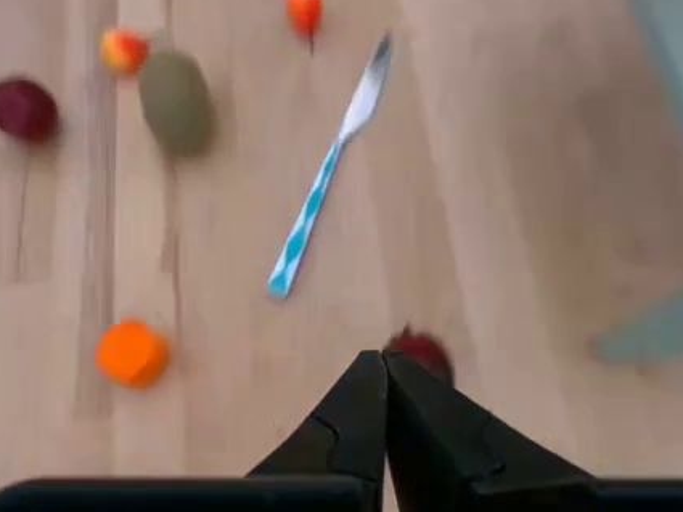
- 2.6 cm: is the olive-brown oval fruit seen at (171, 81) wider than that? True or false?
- True.
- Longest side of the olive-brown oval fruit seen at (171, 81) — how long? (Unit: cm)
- About 7.2 cm.
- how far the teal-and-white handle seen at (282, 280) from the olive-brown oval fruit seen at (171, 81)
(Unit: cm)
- About 15.8 cm.
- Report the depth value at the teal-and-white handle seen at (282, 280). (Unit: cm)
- About 34.1 cm.
